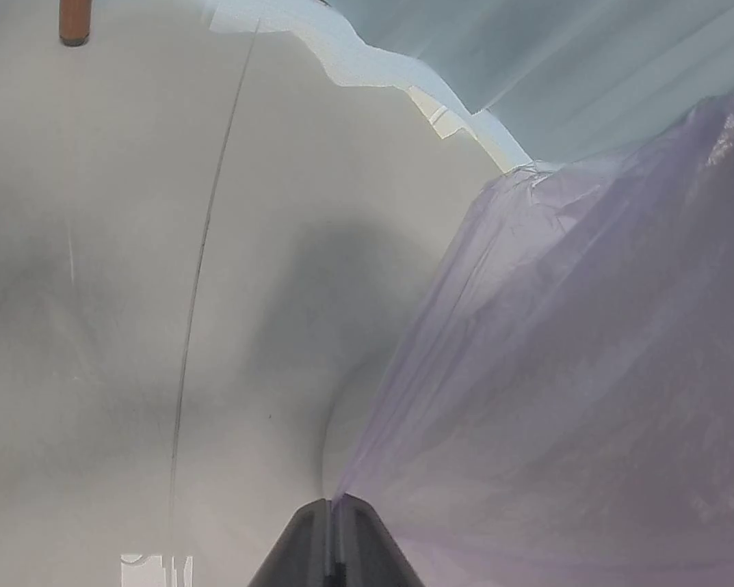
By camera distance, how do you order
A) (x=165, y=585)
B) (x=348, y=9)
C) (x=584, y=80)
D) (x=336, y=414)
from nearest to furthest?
1. (x=165, y=585)
2. (x=336, y=414)
3. (x=348, y=9)
4. (x=584, y=80)

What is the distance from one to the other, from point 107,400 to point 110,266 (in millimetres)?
80

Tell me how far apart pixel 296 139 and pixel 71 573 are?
14.67 inches

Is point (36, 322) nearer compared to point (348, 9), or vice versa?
point (36, 322)

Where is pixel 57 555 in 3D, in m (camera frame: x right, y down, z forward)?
(-0.146, 0.124, 0.104)

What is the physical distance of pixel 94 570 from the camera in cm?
11.1

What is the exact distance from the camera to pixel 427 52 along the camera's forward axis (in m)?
0.551

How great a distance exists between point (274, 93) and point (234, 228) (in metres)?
0.191

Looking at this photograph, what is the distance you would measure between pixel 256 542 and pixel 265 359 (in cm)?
11.2

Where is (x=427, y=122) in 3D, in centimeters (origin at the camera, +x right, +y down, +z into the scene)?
(9.8, -26.8, 53.3)

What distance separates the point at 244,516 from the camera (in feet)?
0.556

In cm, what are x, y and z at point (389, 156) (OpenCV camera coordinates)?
(2.9, -16.5, 41.8)

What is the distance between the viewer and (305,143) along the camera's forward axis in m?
0.335

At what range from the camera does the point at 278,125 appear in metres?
0.324

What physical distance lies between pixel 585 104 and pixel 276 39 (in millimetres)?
561

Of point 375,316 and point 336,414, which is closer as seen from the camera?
point 336,414

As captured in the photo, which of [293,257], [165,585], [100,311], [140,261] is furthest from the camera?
[293,257]

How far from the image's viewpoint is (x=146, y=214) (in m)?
0.208

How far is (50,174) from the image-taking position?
17.5 centimetres

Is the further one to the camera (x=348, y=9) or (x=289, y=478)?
(x=348, y=9)

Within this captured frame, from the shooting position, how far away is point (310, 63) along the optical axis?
416mm

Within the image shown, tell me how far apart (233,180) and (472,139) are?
1.654 ft

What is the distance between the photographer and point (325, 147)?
0.352 meters
